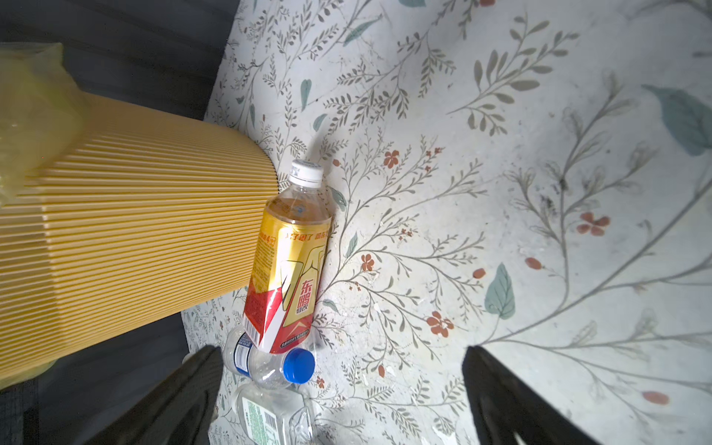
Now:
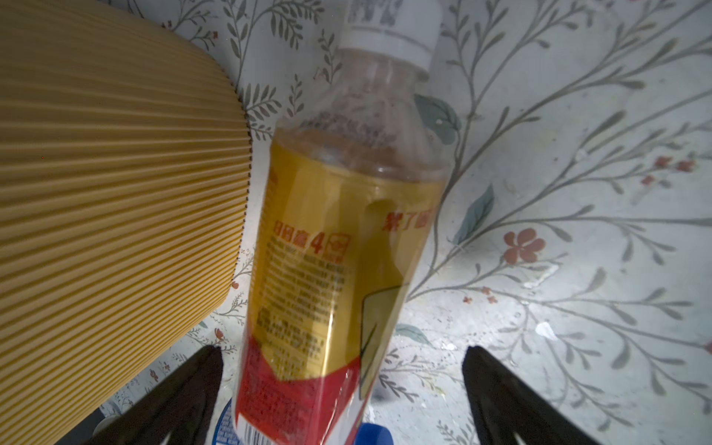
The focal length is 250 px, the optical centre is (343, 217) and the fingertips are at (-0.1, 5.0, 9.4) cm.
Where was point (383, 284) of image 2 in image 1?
[293, 259]
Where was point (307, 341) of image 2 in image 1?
[264, 276]
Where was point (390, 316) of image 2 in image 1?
[298, 274]
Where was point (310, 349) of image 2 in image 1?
[265, 279]
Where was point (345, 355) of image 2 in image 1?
[276, 283]
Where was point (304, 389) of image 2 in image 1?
[262, 296]
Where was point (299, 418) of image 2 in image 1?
[260, 311]
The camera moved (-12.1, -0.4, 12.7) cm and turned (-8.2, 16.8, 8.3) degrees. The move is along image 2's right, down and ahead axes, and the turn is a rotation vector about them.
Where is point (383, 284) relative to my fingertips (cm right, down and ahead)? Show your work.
Match in image 1: (293, 259)
Lens distortion: small
With the camera's turn undone = (293, 259) rotated by (8.2, -16.8, -8.3) degrees = (216, 238)
Parallax in x = 216 − 383 = -167 px
Pixels from centre = 216 − 343 = -127 px
Depth = (focal length × move right − pixels from centre × move ahead) / parallax = (250 × (-12.1) − (-127) × 12.7) / (-167) = (-3025 − (-1612.9)) / (-167) = -1412.1 / (-167) = 8.5 cm
Right of the camera ≈ 1.3 cm
Down from the camera ≈ 2.1 cm
Offset = (right, down, depth) − fingertips = (1.3, 2.1, 8.5) − (-0.1, 5.0, 9.4) = (1.4, -2.9, -0.9) cm
Between the fingers? no
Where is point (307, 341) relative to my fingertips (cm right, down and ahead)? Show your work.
Match in image 1: (264, 276)
Lens distortion: small
With the camera's turn undone = (264, 276) rotated by (8.2, -16.8, -8.3) degrees = (185, 263)
Parallax in x = 185 − 307 = -122 px
Pixels from centre = 185 − 343 = -158 px
Depth = (focal length × move right − pixels from centre × move ahead) / parallax = (250 × (-12.1) − (-158) × 12.7) / (-122) = (-3025 − (-2006.6)) / (-122) = -1018.4 / (-122) = 8.3 cm
Right of the camera ≈ -1.2 cm
Down from the camera ≈ 3.9 cm
Offset = (right, down, depth) − fingertips = (-1.2, 3.9, 8.3) − (-0.1, 5.0, 9.4) = (-1.1, -1.1, -1.1) cm
Between the fingers? maybe
